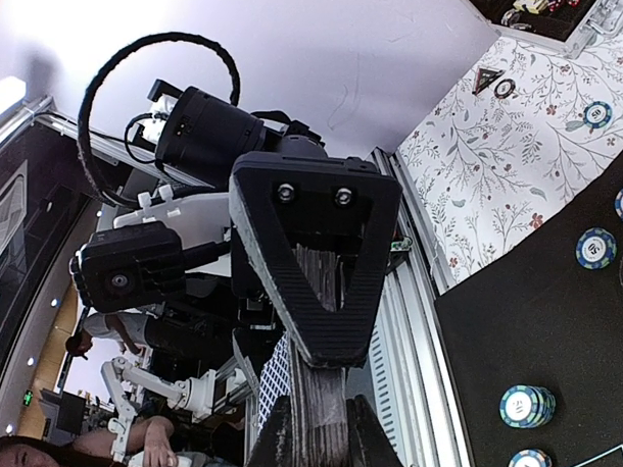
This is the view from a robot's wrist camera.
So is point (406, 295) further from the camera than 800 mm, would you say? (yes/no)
No.
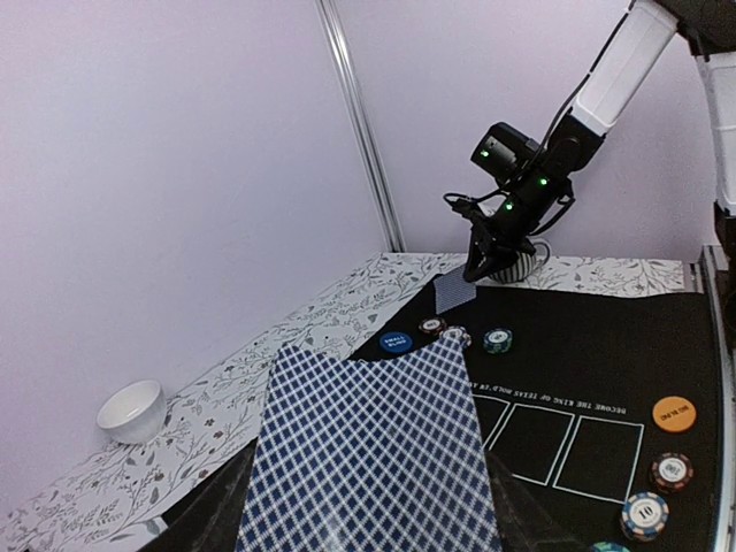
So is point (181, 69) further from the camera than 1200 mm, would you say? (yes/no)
No.
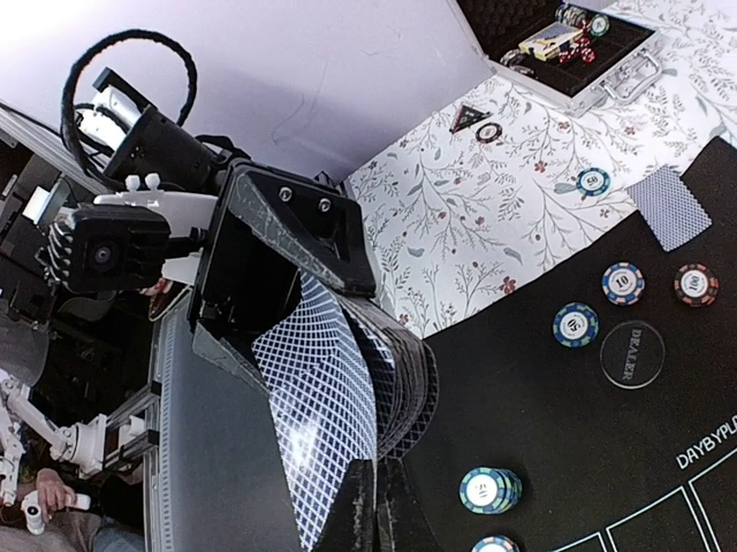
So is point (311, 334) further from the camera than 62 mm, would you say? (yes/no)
Yes.
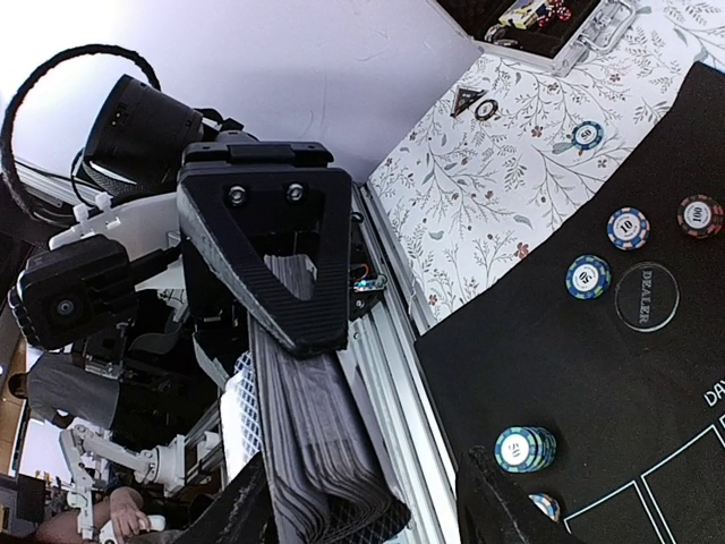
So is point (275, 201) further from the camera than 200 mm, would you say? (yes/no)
No.
